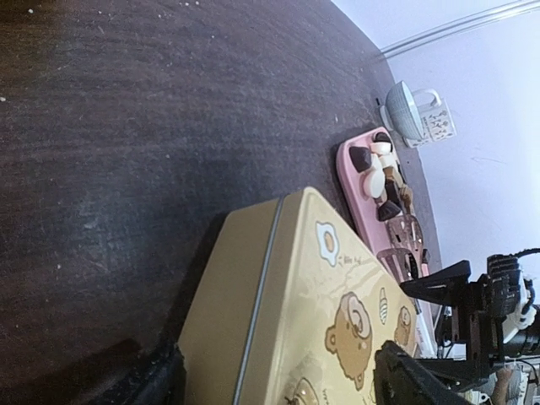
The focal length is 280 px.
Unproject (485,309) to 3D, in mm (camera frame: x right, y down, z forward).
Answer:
(202, 95, 214)

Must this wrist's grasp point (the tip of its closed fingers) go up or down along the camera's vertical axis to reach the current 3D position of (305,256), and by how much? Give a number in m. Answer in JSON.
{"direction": "up", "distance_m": 0.035}

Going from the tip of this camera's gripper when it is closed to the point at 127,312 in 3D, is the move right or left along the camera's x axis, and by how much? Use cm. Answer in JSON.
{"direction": "left", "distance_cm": 6.4}

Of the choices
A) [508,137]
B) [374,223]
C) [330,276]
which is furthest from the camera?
[508,137]

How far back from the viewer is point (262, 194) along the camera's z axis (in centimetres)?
18.4

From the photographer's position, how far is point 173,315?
11.9 centimetres

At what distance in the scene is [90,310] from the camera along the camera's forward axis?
0.299 ft

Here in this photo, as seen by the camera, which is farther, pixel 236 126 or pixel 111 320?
pixel 236 126

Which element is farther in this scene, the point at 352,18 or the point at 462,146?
the point at 462,146

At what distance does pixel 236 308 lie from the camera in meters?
0.110

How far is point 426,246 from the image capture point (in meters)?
0.554

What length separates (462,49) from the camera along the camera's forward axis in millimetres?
613

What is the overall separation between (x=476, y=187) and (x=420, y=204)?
26.7 cm

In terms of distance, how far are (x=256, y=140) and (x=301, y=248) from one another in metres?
0.101

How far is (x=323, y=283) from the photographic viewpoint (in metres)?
0.122

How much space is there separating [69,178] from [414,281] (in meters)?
0.300

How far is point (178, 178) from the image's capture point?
0.137 m

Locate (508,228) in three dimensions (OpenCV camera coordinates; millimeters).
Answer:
(654, 49, 622)

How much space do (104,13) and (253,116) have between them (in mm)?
121

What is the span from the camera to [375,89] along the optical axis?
491mm

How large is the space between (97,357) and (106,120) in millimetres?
103

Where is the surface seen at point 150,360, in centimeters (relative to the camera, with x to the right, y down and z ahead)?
(-4.0, 4.7, 7.5)

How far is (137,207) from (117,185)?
13 millimetres

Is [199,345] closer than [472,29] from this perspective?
Yes

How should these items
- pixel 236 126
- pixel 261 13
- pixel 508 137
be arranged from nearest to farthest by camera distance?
1. pixel 236 126
2. pixel 261 13
3. pixel 508 137

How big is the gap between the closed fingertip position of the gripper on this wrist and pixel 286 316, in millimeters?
16

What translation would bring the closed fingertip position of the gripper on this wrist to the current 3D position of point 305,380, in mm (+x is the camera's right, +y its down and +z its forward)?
(9, 12, 2)
